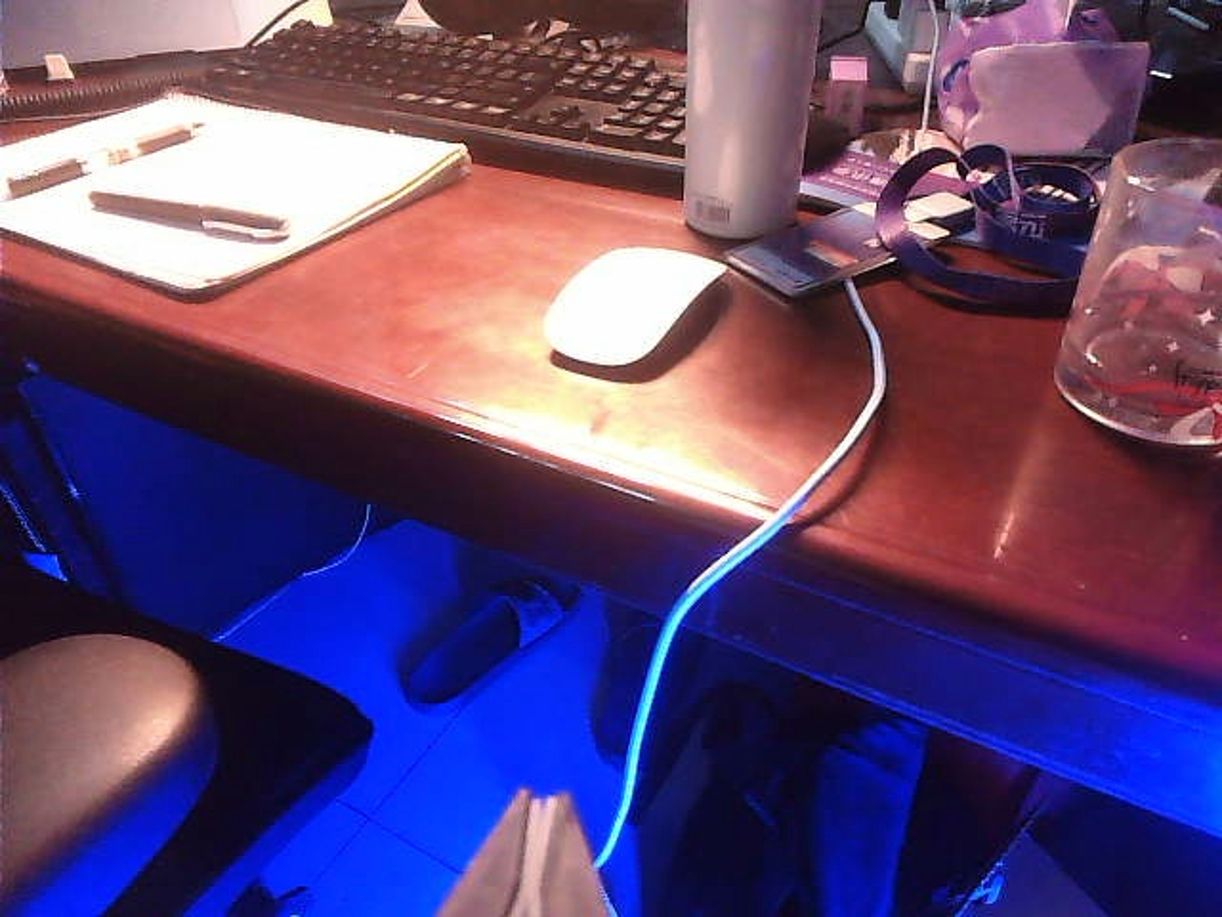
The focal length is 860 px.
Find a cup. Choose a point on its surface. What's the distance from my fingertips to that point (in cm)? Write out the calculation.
Where the fingertips would meet: at (542, 808), depth ≈ 9.5 cm
Cup: at (1150, 287), depth ≈ 29.8 cm
Ahead = object depth - fingertip depth = 29.8 - 9.5 = 20.3 cm
Right of the fingertips ≈ 18.8 cm
Down from the fingertips ≈ -9.7 cm
Distance = sqrt(ahead^2 + right^2 + down^2) = sqrt(20.3^2 + 18.8^2 + (-9.7)^2) = 29.3 cm
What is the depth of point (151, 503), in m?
1.090
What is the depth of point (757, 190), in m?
0.463
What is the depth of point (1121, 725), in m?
0.258
